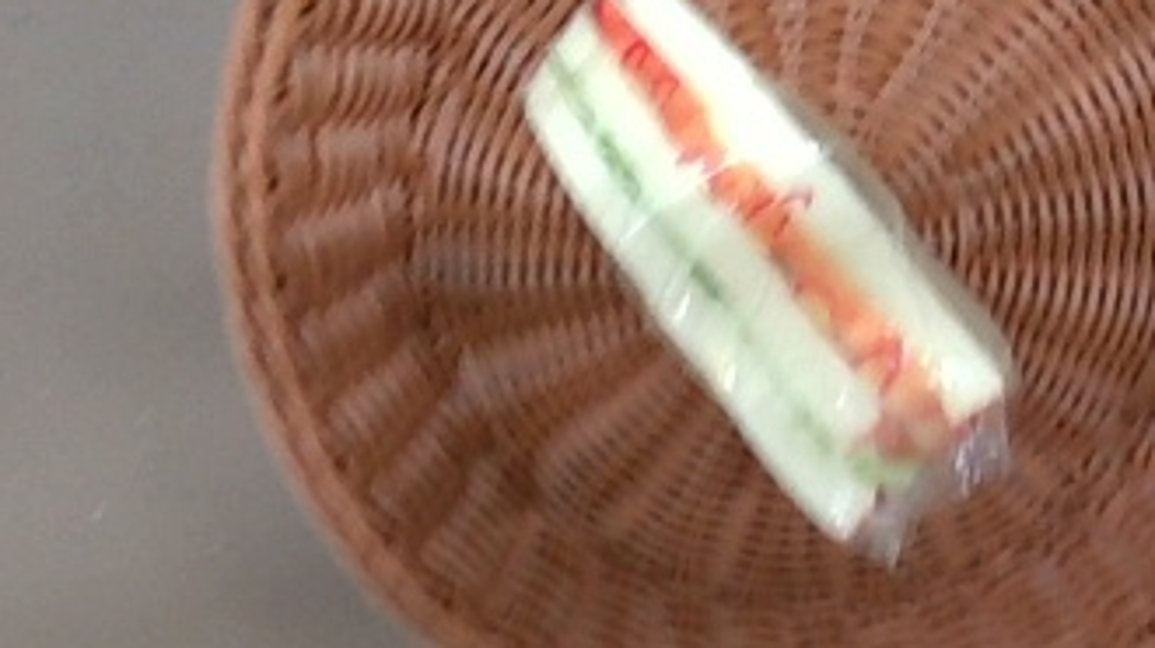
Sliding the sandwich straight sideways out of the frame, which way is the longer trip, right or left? Left.
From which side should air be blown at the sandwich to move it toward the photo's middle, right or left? Right.
